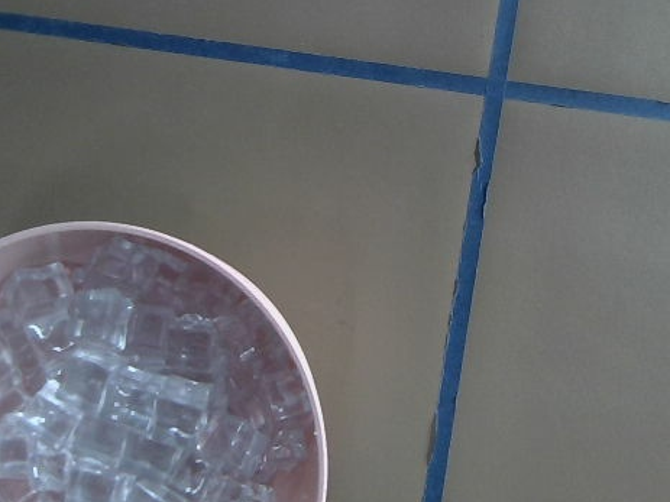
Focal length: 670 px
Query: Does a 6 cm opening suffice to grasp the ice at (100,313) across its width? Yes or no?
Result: Yes
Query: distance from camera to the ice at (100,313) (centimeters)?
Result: 32 cm
